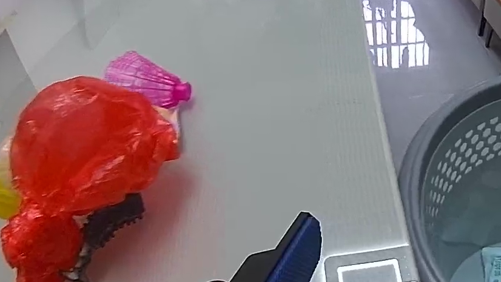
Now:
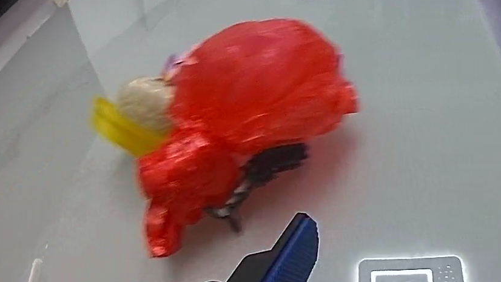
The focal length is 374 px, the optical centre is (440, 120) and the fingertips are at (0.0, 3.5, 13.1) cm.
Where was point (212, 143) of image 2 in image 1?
[43, 215]
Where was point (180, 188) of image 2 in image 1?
[27, 259]
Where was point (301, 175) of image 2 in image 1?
[146, 224]
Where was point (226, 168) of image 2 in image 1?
[66, 234]
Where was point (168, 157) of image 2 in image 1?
[14, 231]
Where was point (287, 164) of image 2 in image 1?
[119, 222]
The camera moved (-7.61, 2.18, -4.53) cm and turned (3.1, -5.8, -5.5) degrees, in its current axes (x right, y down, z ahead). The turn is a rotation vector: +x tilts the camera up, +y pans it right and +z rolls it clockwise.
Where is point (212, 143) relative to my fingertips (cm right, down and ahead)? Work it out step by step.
Match in image 1: (43, 215)
Lens distortion: too large to triangulate
Depth ~ 15.6 cm
Right of the camera ~ -11.0 cm
Down from the camera ~ 1.1 cm
Offset = (right, down, depth) - fingertips = (-11.0, 1.1, 15.6) - (0.0, 3.5, 13.1) = (-11.0, -2.4, 2.5) cm
Between the fingers? no
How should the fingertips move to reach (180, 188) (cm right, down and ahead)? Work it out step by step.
Match in image 1: (27, 259)
Lens distortion: too large to triangulate
Depth ~ 14.7 cm
Right of the camera ~ -12.6 cm
Down from the camera ~ 3.3 cm
Offset = (right, down, depth) - fingertips = (-12.6, 3.3, 14.7) - (0.0, 3.5, 13.1) = (-12.6, -0.2, 1.6) cm
Between the fingers? no
